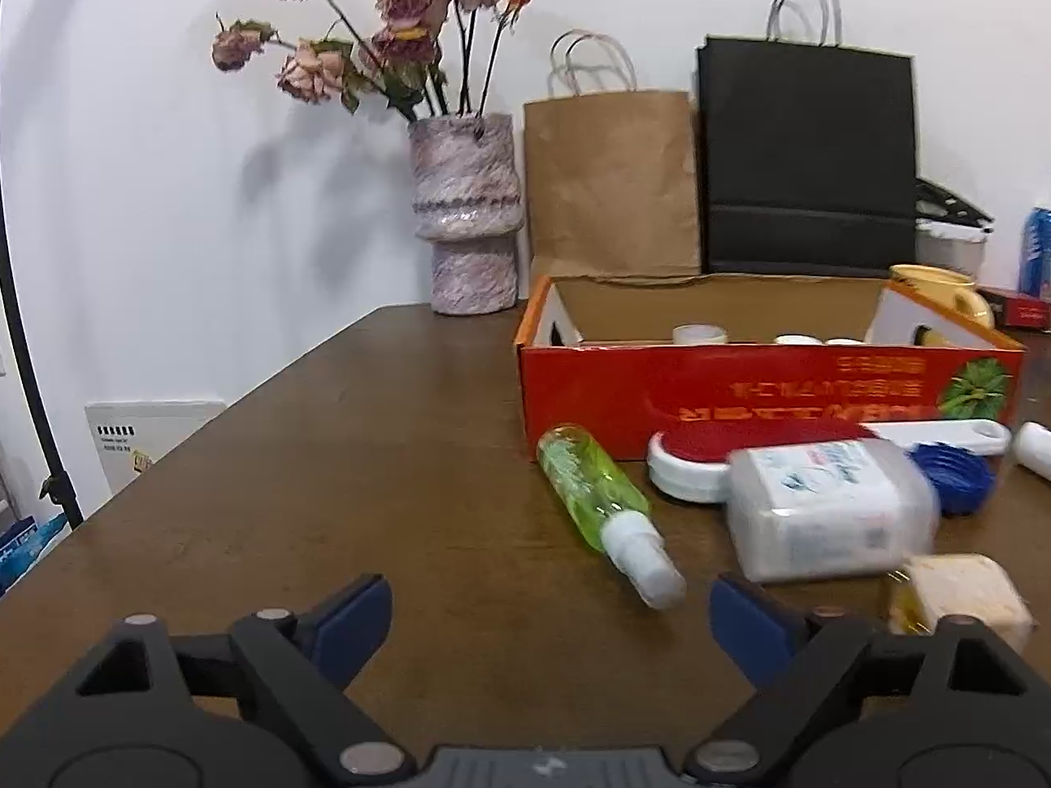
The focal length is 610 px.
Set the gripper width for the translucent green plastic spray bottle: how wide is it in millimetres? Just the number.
32
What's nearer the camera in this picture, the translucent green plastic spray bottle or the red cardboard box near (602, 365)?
translucent green plastic spray bottle
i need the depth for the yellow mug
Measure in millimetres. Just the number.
483
